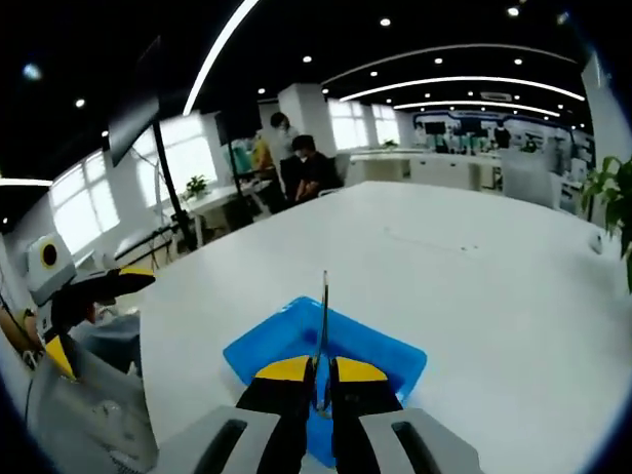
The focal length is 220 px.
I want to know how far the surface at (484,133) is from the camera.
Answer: 341.5cm or so.
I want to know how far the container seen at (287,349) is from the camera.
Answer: 24.2cm or so.
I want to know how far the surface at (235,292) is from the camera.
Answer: 38.9cm or so.
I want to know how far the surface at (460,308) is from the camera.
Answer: 24.4cm or so.
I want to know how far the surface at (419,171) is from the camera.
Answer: 239.3cm or so.
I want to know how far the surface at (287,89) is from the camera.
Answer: 361.3cm or so.
